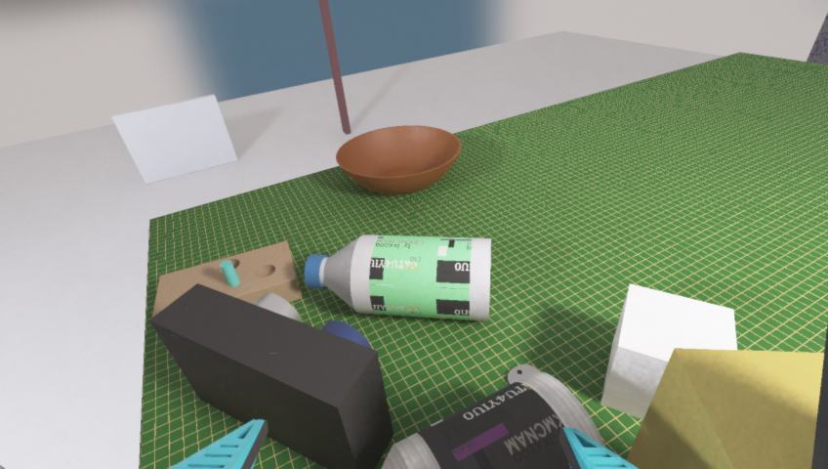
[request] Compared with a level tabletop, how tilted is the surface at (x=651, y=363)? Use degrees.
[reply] 90°
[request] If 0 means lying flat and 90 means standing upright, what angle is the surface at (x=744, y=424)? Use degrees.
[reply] 0°
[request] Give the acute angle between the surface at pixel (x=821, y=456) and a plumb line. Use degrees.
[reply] 0°
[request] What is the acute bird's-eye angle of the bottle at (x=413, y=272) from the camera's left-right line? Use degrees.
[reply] 9°
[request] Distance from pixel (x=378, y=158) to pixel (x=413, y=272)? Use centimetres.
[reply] 31.9 cm
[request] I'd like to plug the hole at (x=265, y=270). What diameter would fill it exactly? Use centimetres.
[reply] 1.9 cm
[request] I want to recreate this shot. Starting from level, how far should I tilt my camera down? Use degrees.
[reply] 35°
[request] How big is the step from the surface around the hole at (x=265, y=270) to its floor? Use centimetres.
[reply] 0.7 cm
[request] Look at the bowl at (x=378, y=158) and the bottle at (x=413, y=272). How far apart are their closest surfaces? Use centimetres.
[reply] 11.9 cm
